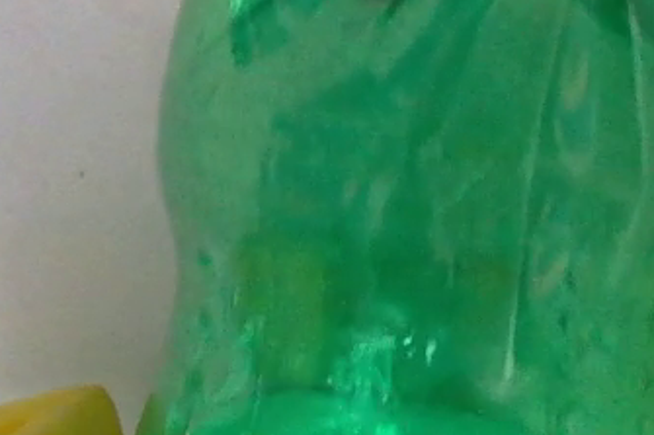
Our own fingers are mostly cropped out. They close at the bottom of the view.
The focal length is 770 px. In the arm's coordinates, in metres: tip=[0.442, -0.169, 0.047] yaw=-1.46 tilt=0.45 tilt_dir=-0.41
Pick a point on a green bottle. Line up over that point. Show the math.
Green bottle: pixel (465, 160)
Spot straight below the gripper: (437, 424)
Gap right in the picture ≈ -0.002 m
Gap up in the picture ≈ 0.034 m
Picture right, in the arm's axes = (cos(yaw), sin(yaw)) = (cos(-1.46), sin(-1.46)) = (0.111, -0.994)
Picture up, in the arm's axes = (-sin(yaw), cos(yaw)) = (0.994, 0.111)
Move = gap right · picture right + gap up · picture up = -0.002 · (0.111, -0.994) + 0.034 · (0.994, 0.111) = (0.034, 0.006) m
Target = tip + move = (0.442, -0.169) + (0.034, 0.006) = (0.476, -0.163) m
Length of the move = √(0.034² + 0.006²) = 0.035 m
Already lined up (within 0.02 m)? 0.035 ≥ 0.02, so no
